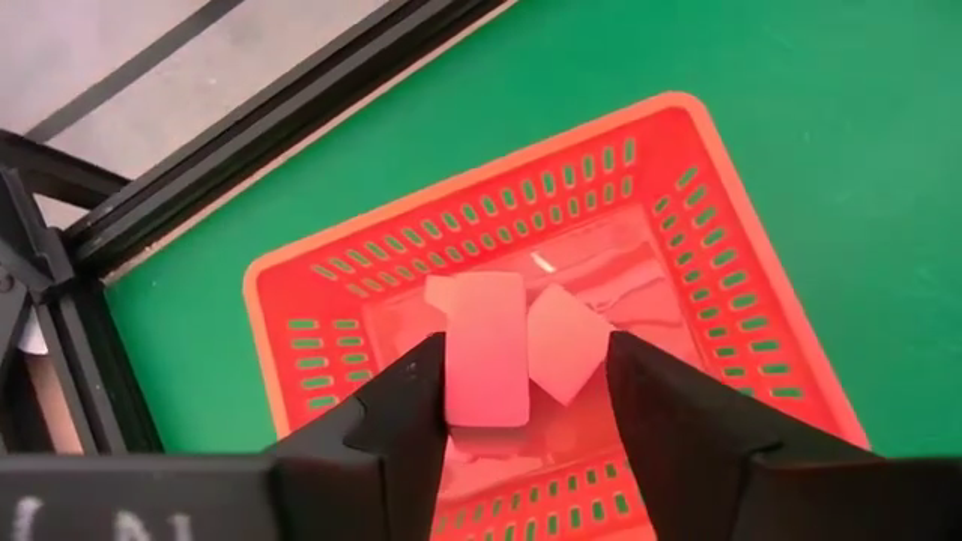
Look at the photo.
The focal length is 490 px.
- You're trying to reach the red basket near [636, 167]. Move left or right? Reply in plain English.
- Should be right.
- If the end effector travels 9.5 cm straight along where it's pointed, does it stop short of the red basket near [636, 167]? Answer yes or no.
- No.
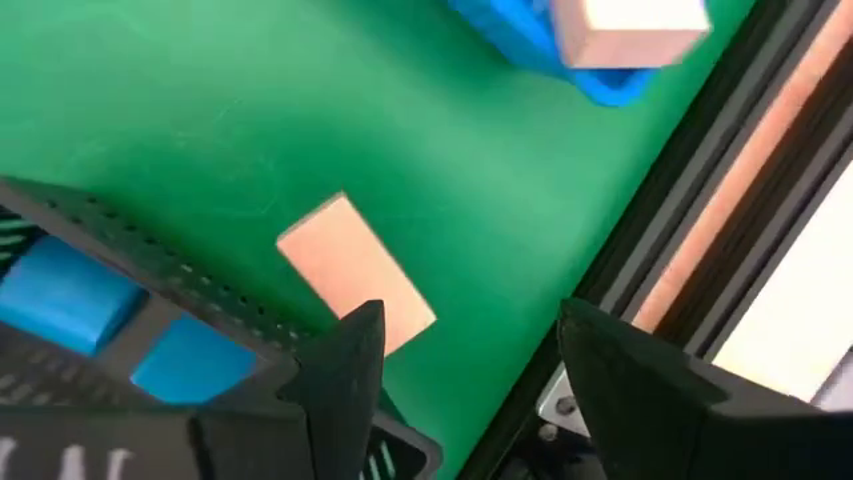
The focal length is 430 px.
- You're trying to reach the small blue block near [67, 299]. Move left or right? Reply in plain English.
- Should be left.
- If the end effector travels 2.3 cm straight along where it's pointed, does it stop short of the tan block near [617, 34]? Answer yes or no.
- No.
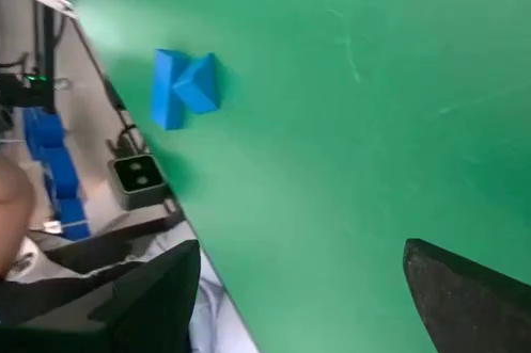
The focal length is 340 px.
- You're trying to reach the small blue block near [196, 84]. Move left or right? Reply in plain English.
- Should be left.
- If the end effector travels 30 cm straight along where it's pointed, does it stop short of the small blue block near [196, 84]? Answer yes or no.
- No.
